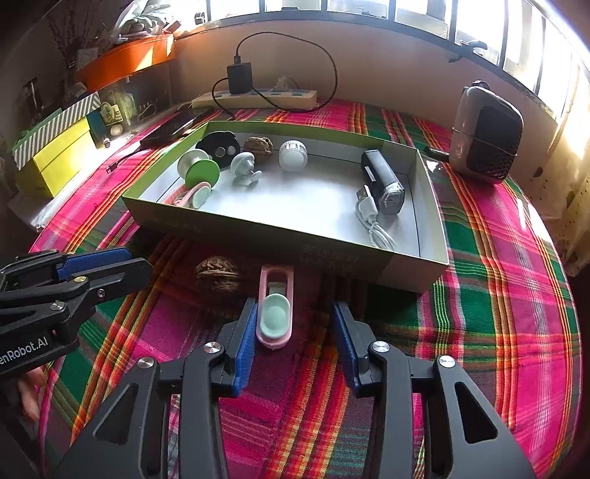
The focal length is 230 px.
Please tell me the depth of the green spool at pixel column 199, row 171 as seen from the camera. 17.7 centimetres.
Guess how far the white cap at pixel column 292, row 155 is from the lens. 19.9 centimetres.
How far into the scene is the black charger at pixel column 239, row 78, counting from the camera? 34.7 centimetres.
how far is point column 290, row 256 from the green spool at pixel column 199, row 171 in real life 11.3 centimetres.
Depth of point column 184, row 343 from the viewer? 11.5 centimetres.
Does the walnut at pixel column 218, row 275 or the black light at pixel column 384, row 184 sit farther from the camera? The black light.
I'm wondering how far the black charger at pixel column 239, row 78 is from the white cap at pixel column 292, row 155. 30.7 centimetres.
